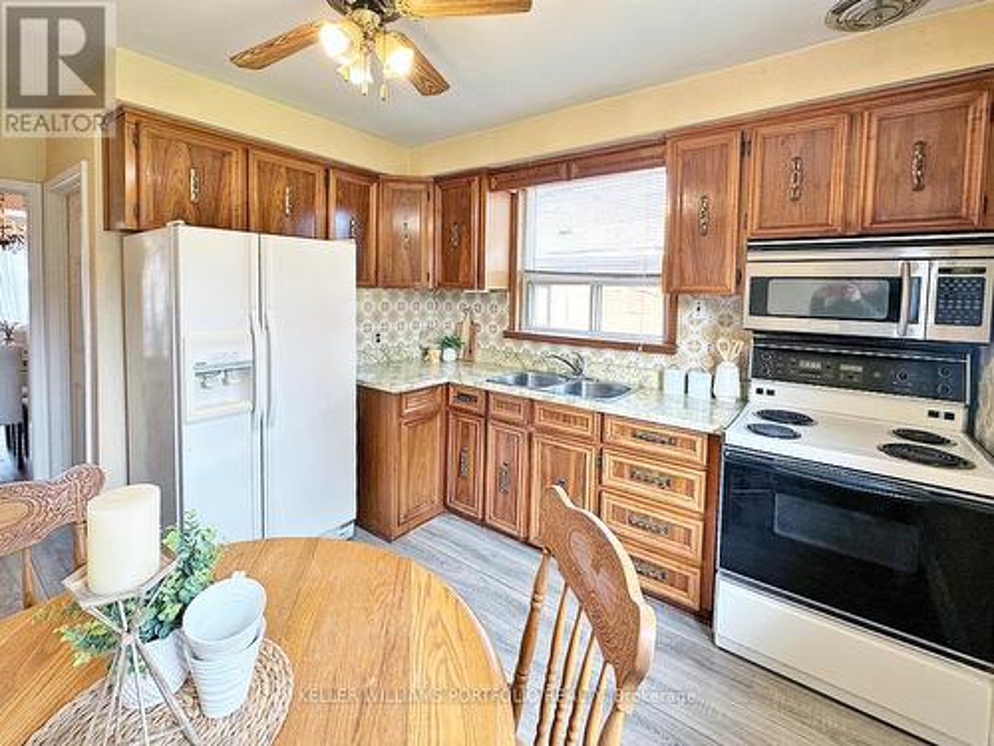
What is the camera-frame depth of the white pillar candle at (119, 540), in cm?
70.5
